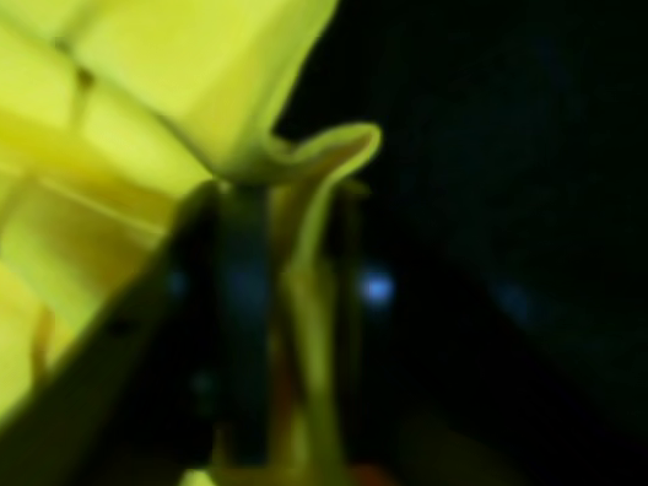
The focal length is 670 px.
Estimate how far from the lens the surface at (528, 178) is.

11.0 cm

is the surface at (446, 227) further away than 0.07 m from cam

Yes

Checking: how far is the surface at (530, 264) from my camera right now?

11.6 cm

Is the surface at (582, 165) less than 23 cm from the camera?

Yes

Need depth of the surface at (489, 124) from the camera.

10.8 cm

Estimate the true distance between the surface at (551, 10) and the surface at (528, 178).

2.6 cm

